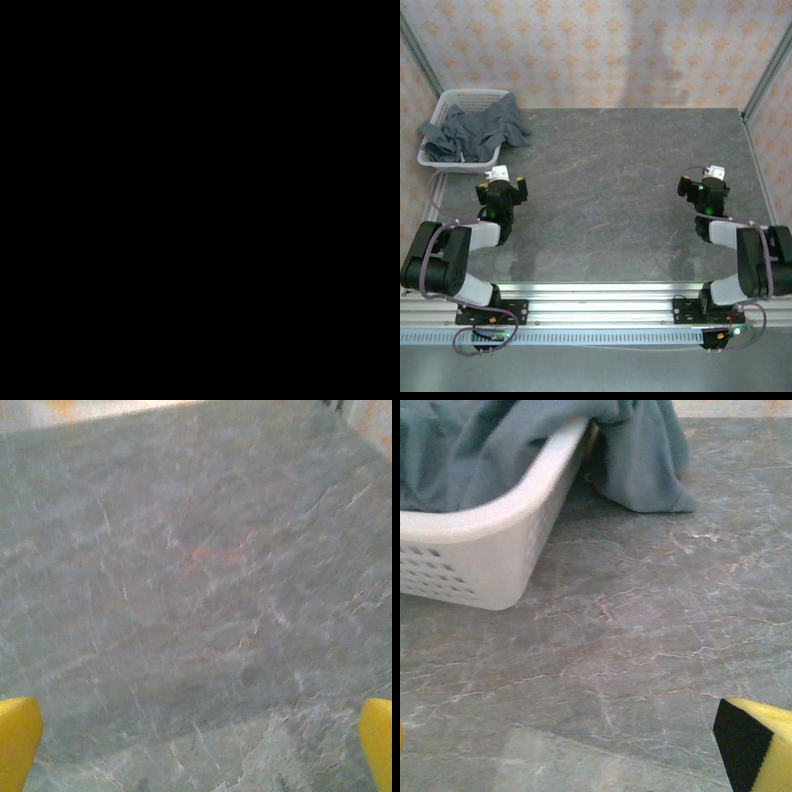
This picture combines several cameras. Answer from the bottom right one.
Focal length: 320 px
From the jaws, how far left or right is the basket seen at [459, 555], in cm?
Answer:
4.5 cm to the left.
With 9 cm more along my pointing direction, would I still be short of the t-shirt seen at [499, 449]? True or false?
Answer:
True.
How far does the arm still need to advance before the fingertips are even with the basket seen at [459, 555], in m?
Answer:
0.070 m.
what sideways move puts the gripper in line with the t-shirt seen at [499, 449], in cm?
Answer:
3.2 cm to the left.
